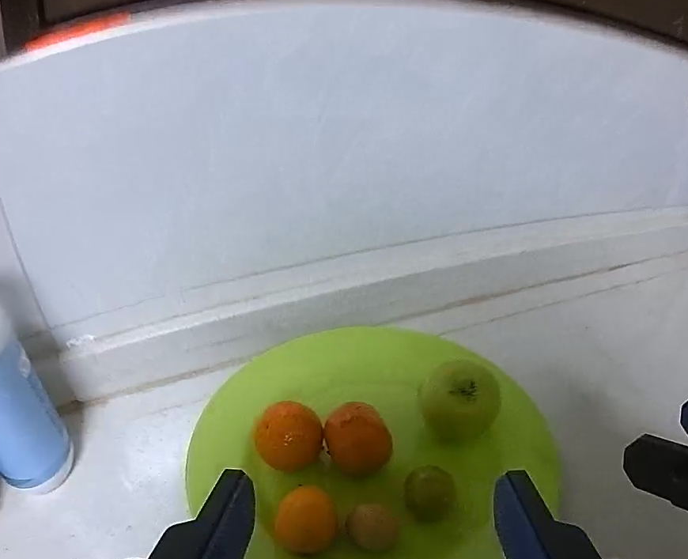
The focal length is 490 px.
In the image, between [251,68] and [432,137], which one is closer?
[251,68]

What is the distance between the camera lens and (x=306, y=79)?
0.289 meters

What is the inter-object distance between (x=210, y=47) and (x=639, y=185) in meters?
0.439

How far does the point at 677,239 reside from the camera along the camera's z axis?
0.503m

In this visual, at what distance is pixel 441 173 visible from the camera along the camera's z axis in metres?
0.362

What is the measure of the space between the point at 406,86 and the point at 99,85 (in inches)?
7.75

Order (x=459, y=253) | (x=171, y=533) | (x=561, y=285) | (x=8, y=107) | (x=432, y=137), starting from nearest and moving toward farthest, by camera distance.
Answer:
(x=171, y=533), (x=8, y=107), (x=432, y=137), (x=459, y=253), (x=561, y=285)

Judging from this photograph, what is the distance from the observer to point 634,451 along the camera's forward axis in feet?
0.427

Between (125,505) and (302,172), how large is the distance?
0.798 ft

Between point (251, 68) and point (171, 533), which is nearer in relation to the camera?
point (171, 533)

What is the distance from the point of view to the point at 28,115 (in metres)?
0.231

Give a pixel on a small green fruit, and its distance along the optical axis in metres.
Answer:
(429,491), 0.237 metres

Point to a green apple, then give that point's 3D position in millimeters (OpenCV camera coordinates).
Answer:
(459, 399), at (66, 68, 266)

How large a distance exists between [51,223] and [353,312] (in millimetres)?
234

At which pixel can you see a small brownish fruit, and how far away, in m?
(372, 527), 0.218 m

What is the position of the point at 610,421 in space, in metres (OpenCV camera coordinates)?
(0.192, 0.097, 0.301)

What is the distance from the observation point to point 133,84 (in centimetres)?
25.0

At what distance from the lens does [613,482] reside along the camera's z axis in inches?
10.11

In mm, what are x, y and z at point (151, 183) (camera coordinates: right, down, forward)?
(-121, -63, 287)

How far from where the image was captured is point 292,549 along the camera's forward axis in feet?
0.707
